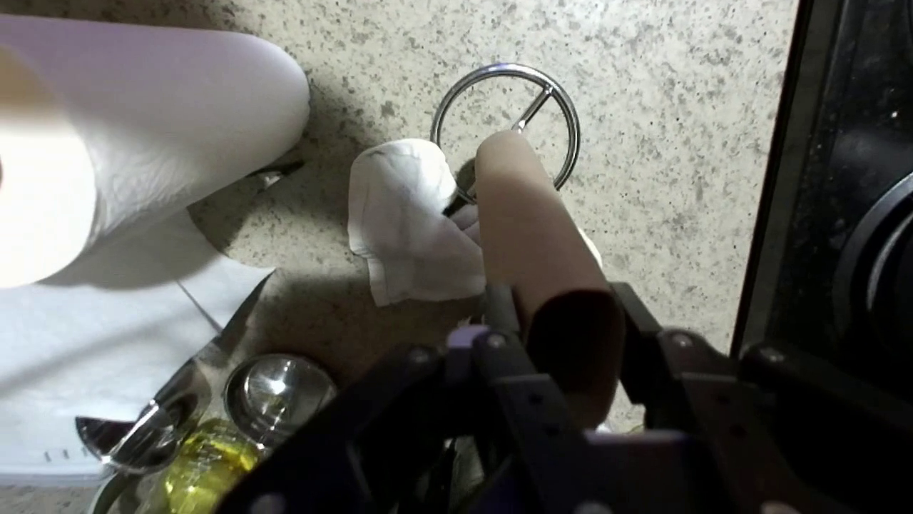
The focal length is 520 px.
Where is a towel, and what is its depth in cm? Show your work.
Position in the image: (416, 245)
Edges: (403, 139), (421, 299)
Size in the image = sqrt((421 - 403)**2 + (299 - 139)**2) = 161 px
True size ~ 15.1 cm
Distance = focal length * true size / size in the image = 520 * 15.1 / 161 = 48.8 cm
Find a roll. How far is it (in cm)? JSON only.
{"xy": [150, 111], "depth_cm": 25.7}
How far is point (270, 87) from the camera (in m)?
0.394
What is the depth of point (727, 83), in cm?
44.8
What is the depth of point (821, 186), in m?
0.434
